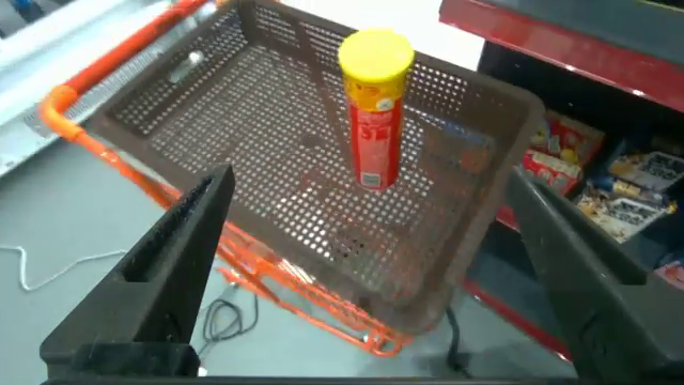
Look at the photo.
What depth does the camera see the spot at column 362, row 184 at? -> Seen from the camera, the spot at column 362, row 184 lies at a depth of 51.1 cm.
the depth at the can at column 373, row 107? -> In camera coordinates, the can at column 373, row 107 has a depth of 35.9 cm.
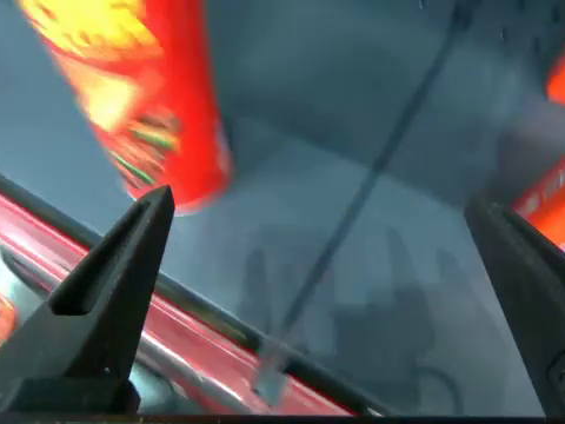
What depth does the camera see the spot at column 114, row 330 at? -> Seen from the camera, the spot at column 114, row 330 lies at a depth of 8.2 cm.
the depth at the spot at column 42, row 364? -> In camera coordinates, the spot at column 42, row 364 has a depth of 6.6 cm.
